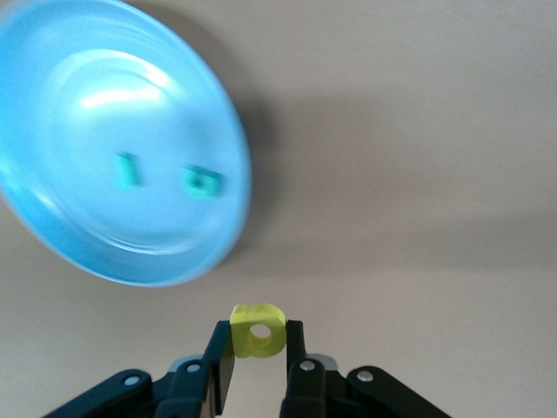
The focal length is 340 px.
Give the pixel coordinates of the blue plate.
(96, 104)
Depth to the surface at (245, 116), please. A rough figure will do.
22 cm
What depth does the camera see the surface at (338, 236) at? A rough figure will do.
24 cm
